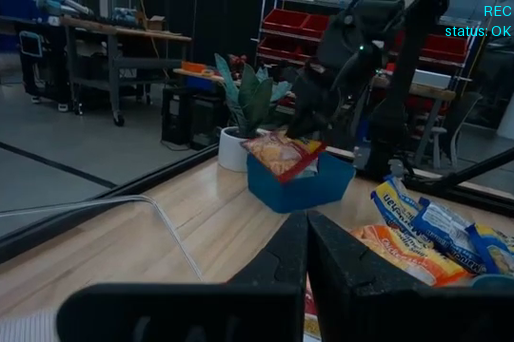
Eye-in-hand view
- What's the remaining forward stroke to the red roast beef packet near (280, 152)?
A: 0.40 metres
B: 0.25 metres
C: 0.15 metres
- A
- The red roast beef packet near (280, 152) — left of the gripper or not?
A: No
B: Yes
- B
